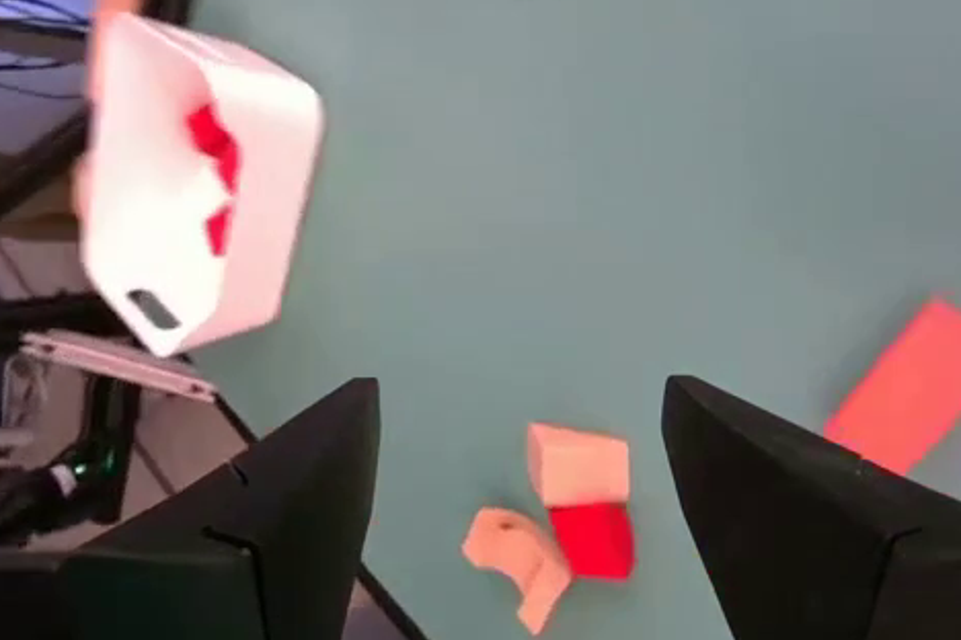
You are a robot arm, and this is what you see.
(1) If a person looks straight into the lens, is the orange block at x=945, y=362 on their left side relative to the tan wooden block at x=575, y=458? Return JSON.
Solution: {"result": "yes"}
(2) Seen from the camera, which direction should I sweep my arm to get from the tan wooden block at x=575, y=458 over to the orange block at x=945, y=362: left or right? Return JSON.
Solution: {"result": "right"}
